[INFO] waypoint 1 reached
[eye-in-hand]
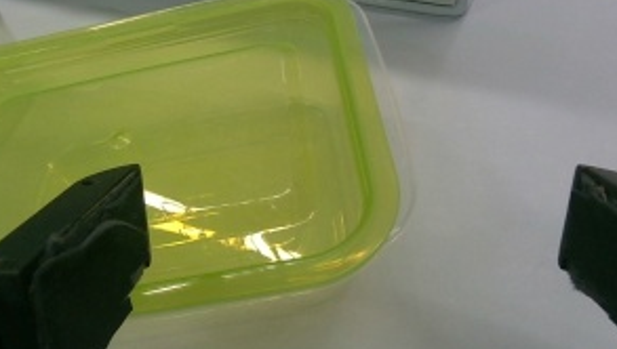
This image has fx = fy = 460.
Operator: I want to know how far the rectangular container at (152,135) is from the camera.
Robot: 19.2 centimeters.
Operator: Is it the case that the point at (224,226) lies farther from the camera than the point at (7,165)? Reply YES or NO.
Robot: NO.
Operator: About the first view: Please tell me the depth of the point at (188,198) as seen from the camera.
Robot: 17.3 centimeters.
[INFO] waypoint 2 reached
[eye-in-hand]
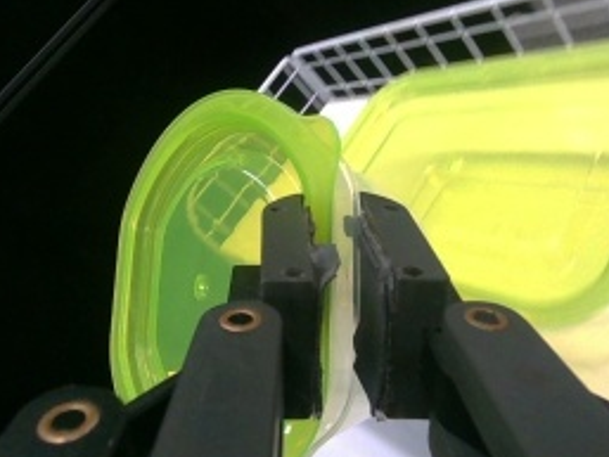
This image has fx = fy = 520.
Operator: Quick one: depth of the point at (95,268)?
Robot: 119.9 centimeters.
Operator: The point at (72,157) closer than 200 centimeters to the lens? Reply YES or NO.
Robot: YES.
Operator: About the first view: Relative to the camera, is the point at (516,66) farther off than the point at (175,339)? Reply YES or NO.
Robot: YES.
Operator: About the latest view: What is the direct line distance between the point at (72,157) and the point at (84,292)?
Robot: 31.7 centimeters.
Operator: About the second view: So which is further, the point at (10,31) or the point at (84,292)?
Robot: The point at (84,292).
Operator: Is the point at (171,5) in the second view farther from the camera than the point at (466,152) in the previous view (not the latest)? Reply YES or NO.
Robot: YES.
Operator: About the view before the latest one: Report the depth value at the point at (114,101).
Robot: 20.4 centimeters.
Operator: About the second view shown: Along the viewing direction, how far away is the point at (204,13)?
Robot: 121.2 centimeters.
